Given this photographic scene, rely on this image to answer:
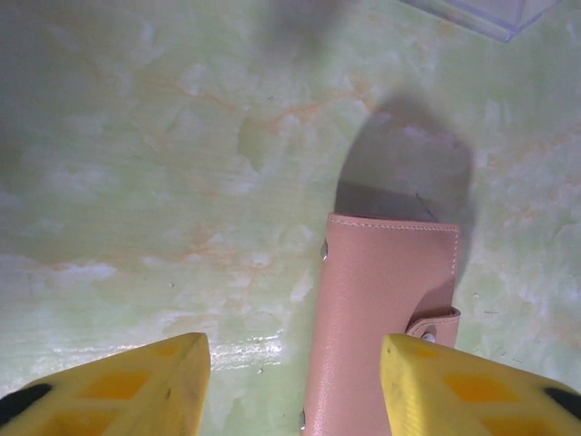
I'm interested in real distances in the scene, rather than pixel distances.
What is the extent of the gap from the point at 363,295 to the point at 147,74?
0.373ft

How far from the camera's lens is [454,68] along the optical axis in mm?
181

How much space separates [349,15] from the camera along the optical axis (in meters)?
0.152

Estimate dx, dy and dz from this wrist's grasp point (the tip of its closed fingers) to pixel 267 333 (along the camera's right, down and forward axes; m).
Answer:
(-0.011, 0.019, 0.056)

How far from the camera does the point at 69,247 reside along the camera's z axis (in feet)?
0.380

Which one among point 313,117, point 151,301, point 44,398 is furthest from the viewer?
point 313,117

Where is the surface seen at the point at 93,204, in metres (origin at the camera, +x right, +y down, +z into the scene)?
(-0.065, -0.004, 0.118)

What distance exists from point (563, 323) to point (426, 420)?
0.846 feet

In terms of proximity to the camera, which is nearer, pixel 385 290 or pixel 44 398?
pixel 44 398

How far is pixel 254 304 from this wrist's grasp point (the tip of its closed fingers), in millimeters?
54

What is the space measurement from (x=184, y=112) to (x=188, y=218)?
0.125 ft

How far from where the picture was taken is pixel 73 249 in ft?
0.382

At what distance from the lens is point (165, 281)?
0.428 ft

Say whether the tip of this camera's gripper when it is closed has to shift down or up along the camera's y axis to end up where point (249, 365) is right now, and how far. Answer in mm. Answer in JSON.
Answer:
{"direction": "down", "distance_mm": 32}

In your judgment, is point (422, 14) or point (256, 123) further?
point (422, 14)

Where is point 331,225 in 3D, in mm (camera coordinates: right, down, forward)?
(17, 3, 143)

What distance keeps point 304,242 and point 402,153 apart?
0.066m

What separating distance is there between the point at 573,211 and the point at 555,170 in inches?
1.49

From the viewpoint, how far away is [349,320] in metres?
0.143

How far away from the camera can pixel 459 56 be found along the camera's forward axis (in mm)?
182

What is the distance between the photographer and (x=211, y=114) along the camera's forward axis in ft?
0.430

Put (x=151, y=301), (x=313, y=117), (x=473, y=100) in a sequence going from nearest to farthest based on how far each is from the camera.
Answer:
(x=151, y=301), (x=313, y=117), (x=473, y=100)

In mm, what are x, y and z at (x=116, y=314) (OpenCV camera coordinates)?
(-61, 34, 124)

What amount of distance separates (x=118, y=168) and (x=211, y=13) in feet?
0.212

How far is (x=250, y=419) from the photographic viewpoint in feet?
0.498

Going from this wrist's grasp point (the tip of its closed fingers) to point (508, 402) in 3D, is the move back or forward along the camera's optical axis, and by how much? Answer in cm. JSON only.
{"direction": "back", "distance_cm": 3.5}

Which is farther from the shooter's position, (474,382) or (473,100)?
(473,100)
